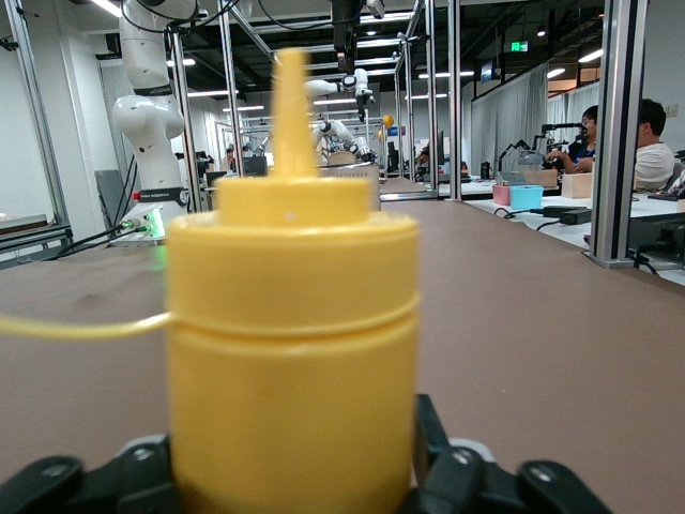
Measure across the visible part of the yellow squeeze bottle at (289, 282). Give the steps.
True span: about 6.0 cm
Opposite edges: (168, 282), (416, 282)
Span in pixels = 416 - 168 = 248 px
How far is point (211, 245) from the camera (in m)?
0.085
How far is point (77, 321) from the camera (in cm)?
54.1
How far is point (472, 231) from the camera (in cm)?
101.2
